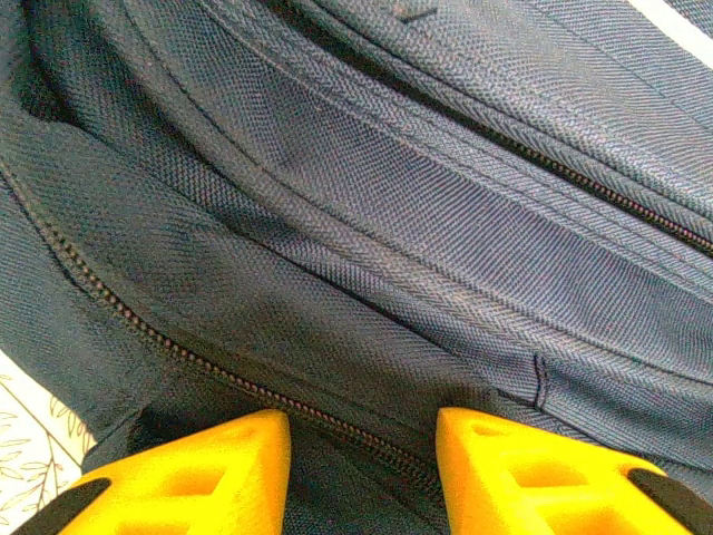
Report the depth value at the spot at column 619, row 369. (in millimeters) 100 mm or so.
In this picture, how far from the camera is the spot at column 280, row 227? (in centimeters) Roughly 9.0 cm from the viewpoint.
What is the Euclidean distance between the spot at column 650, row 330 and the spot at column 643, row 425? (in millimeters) It's about 23 mm.
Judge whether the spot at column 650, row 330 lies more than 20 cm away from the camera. No
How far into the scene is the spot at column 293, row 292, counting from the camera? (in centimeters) It's about 8.9 cm away.
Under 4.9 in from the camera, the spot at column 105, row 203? Yes
